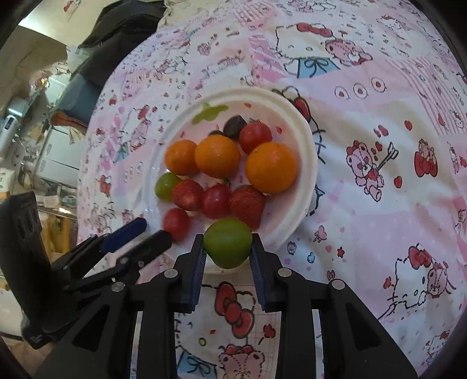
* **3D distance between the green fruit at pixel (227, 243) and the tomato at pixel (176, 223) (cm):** 8.6
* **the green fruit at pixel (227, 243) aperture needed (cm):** 3.0
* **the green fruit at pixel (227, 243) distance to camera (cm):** 10.4
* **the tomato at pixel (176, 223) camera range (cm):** 17.4
